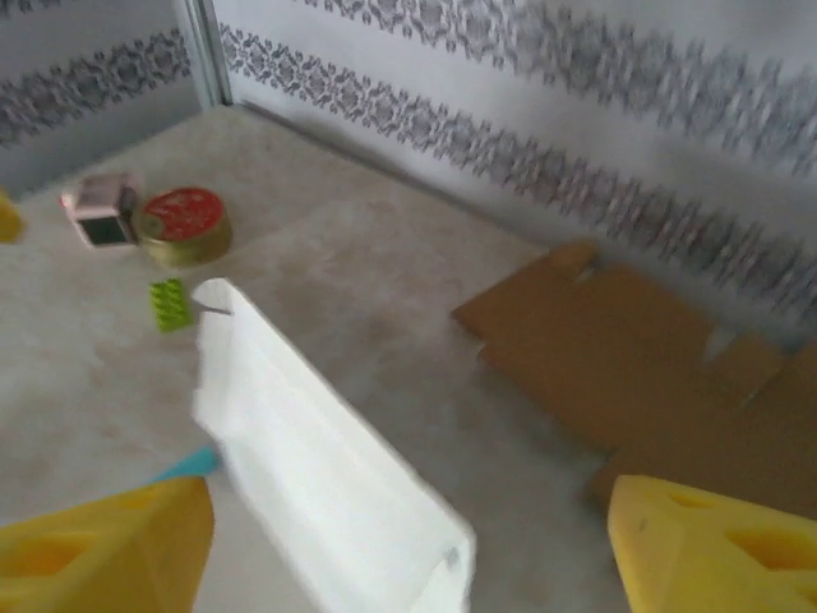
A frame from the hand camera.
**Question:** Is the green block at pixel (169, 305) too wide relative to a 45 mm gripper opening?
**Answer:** no

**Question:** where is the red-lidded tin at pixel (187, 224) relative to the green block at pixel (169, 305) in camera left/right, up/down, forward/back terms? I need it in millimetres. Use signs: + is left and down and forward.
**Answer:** (0, -89, 40)

